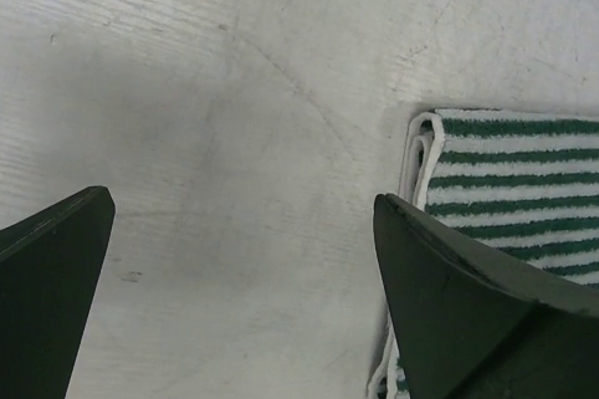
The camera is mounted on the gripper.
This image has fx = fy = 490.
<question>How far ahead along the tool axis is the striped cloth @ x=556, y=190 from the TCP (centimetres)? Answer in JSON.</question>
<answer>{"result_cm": 10}</answer>
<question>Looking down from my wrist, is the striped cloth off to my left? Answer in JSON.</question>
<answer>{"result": false}</answer>
